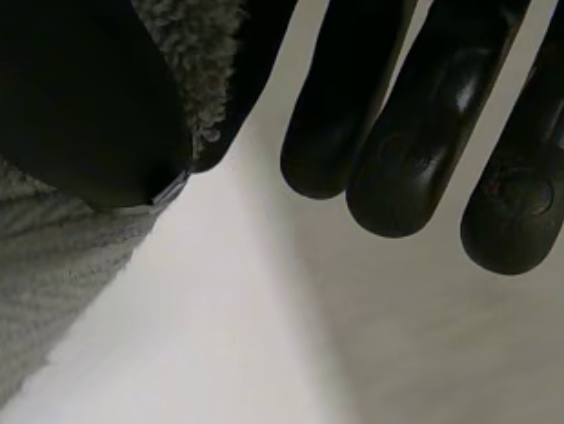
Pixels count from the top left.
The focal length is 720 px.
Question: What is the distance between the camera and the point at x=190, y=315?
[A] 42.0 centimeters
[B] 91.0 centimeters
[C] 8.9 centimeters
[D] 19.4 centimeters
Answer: A

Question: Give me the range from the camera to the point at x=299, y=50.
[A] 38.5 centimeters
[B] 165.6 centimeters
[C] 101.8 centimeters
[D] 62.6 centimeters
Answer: D

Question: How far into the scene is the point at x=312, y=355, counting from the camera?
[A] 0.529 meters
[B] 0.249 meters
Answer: A

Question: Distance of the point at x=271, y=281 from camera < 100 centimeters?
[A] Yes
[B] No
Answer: A

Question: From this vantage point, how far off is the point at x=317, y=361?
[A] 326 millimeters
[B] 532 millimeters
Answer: B

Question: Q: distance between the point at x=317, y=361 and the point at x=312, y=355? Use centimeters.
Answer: 0.7 centimeters

